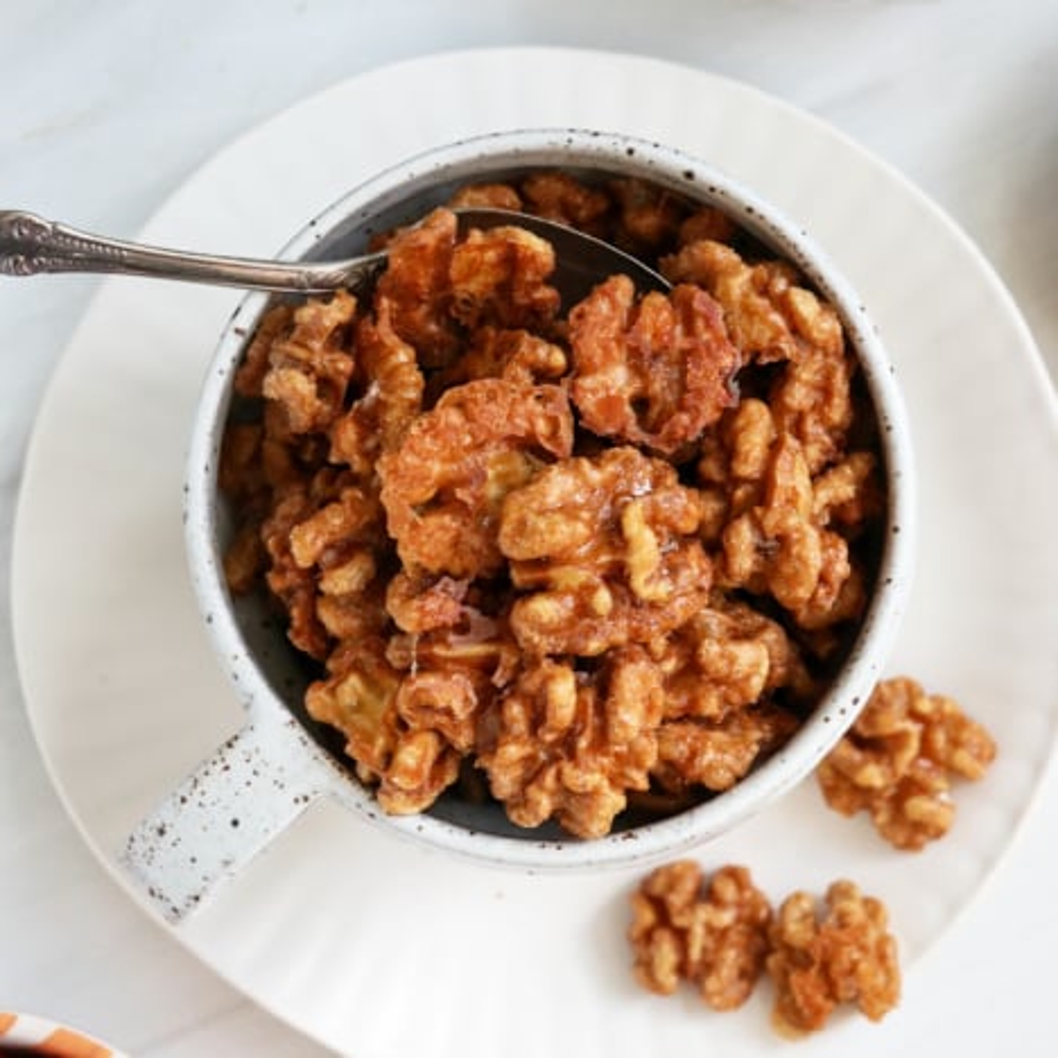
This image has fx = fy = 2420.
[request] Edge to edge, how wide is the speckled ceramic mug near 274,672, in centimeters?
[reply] About 10.0 cm
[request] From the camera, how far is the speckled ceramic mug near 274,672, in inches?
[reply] About 14.3 in
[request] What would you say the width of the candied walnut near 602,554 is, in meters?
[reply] About 0.028 m
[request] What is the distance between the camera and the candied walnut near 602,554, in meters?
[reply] About 0.334 m
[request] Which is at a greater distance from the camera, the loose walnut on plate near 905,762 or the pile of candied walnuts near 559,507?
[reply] The loose walnut on plate
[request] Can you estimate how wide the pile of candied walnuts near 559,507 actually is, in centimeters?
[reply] About 9.2 cm
